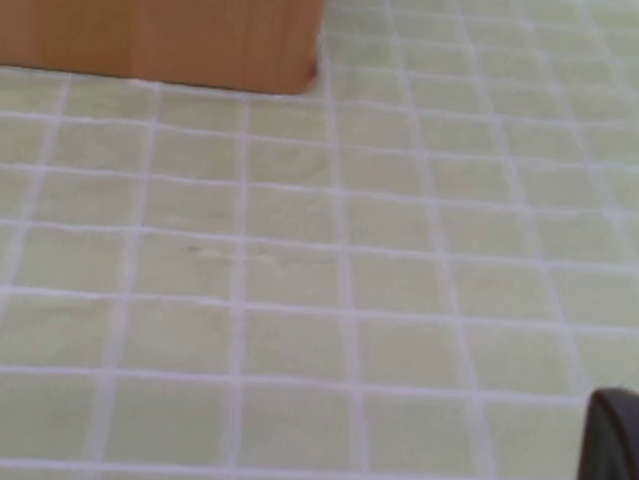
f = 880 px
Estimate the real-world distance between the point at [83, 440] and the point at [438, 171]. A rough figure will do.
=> 24 cm
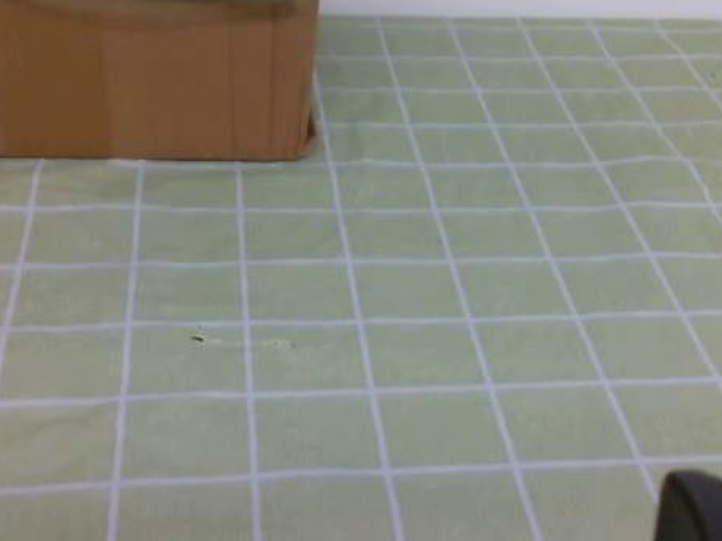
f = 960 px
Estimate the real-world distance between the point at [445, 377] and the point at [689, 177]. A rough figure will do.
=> 22 cm
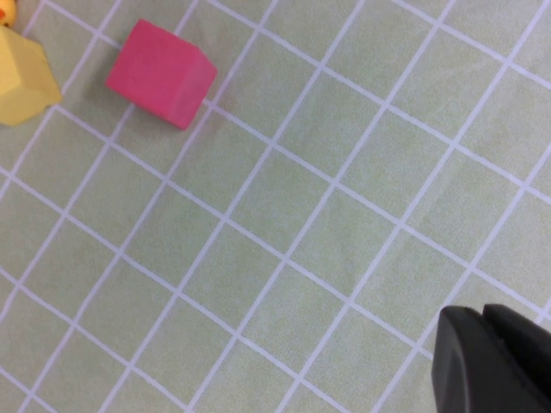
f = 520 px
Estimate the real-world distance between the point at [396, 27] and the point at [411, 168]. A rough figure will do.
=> 7 cm
